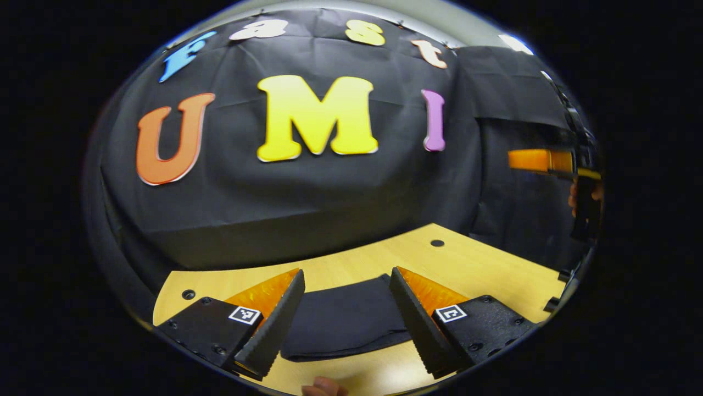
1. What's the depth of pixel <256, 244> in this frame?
480 millimetres
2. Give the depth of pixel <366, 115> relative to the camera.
503 millimetres
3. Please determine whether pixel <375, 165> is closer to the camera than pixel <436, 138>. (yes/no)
Yes
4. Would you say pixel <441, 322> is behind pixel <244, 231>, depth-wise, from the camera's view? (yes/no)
No
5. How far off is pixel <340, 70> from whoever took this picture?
423 millimetres
